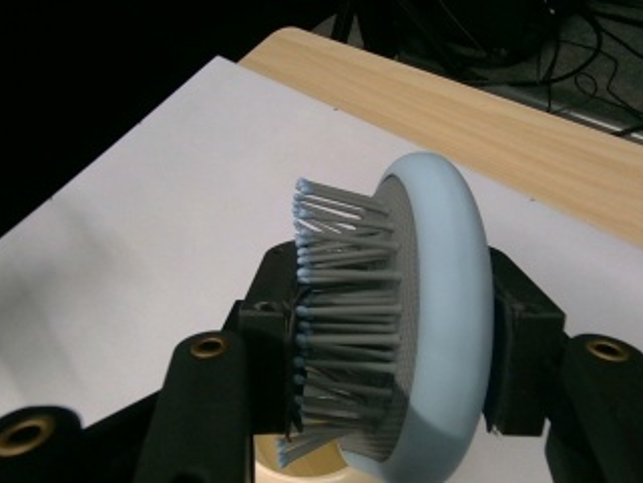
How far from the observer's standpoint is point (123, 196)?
437 mm

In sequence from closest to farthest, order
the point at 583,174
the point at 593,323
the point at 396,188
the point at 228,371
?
the point at 228,371 → the point at 396,188 → the point at 593,323 → the point at 583,174

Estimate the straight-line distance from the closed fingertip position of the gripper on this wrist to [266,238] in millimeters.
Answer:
252

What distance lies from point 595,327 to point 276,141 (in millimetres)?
299

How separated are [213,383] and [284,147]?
0.36 metres

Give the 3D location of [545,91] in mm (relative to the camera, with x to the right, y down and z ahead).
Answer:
(638, -427, 1216)

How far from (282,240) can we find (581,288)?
0.21 m

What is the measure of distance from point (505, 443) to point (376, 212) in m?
0.20

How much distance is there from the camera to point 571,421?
0.06 meters

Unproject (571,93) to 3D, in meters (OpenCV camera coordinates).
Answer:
(0.698, -0.413, 1.188)

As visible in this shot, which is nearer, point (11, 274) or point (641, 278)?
point (641, 278)

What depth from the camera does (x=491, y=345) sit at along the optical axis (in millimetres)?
75

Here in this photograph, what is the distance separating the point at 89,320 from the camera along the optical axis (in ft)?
1.20

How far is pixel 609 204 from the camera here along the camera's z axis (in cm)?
30.4

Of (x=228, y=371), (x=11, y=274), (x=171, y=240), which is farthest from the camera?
(x=11, y=274)

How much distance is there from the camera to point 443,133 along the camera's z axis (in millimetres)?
387

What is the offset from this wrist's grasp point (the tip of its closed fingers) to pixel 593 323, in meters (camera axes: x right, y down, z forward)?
(0.147, 0.041, 0.138)

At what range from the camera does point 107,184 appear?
45.5 centimetres

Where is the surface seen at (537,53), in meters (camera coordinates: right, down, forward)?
(0.654, -0.570, 1.292)

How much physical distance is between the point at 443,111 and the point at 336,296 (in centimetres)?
35.6

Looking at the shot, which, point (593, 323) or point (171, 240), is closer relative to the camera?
point (593, 323)

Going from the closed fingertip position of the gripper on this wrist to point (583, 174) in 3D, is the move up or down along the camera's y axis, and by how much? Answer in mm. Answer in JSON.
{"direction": "up", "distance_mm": 58}

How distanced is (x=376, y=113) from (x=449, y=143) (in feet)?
0.28

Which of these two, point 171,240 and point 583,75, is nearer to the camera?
point 171,240

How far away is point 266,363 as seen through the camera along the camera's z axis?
7.5cm

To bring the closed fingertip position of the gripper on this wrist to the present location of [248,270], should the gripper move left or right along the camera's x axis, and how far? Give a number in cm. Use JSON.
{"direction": "left", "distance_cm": 7.0}

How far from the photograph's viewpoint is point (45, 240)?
43.6cm
